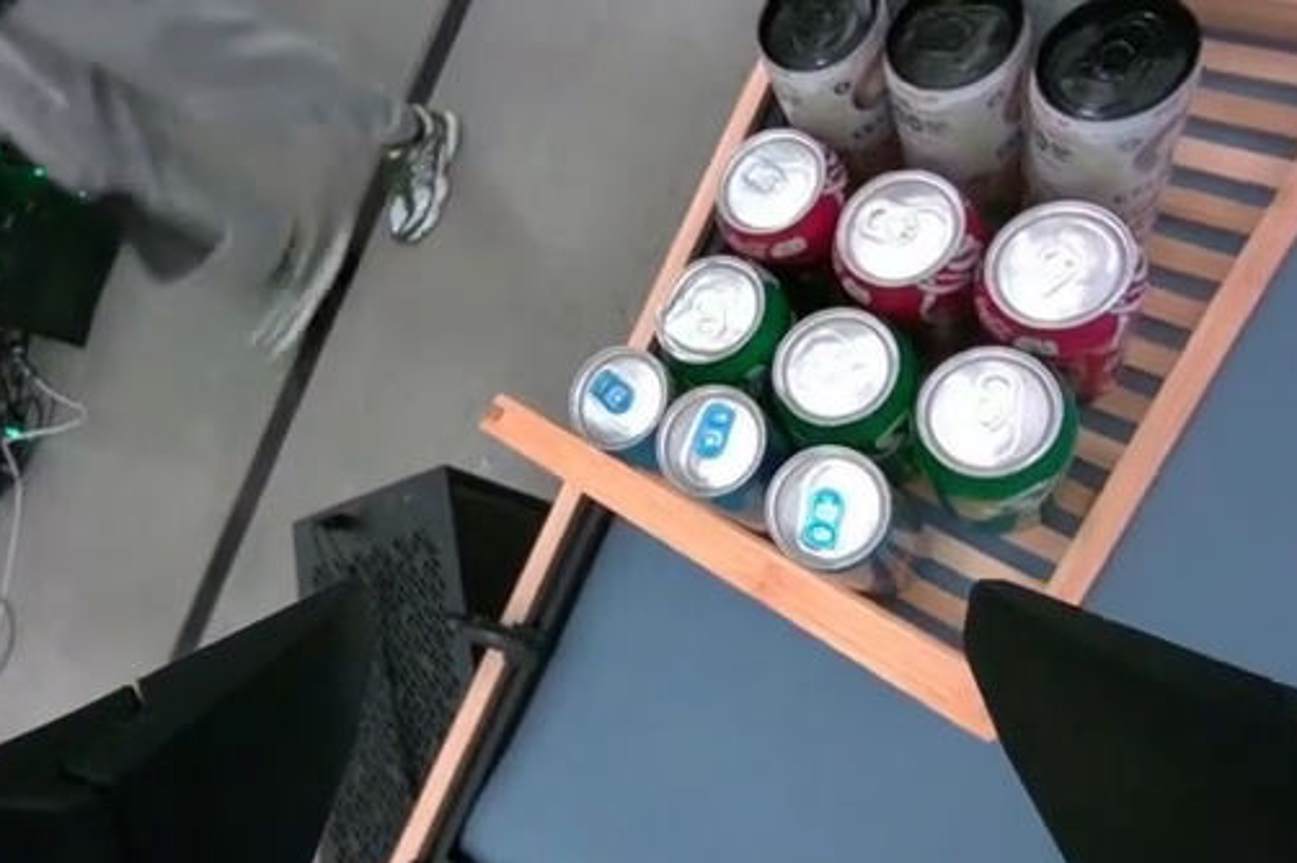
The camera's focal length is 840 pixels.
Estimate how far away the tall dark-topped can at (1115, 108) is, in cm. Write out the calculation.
True span ≈ 5.8 cm
Opposite edges: (1032, 82), (1183, 129)
Span in the image = √((1183 − 1032)² + (129 − 82)²) = 158 px
Distance from the camera = focal length × true span ÷ span in the image = 840 × 5.8 ÷ 158 = 30.8 cm
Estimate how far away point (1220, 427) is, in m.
0.397
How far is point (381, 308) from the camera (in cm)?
166.3
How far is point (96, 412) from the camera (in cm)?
202.3
